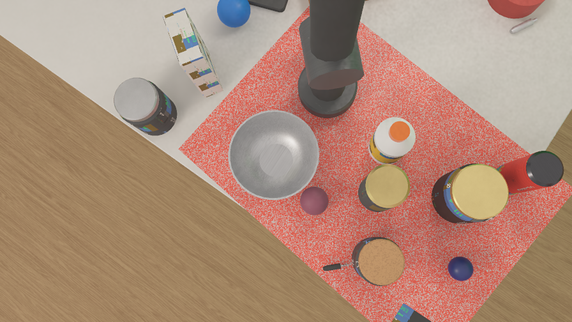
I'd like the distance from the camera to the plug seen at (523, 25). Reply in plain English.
It's about 835 millimetres away.
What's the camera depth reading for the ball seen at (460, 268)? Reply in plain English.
It's 748 millimetres away.
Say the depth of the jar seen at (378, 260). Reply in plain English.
About 693 millimetres from the camera.
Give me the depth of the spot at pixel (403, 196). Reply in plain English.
It's 689 millimetres away.
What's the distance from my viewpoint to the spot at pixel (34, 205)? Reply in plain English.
Looks like 1705 millimetres.
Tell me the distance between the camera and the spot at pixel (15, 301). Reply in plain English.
Close to 1652 millimetres.
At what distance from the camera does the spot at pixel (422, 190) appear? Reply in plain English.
Approximately 810 millimetres.
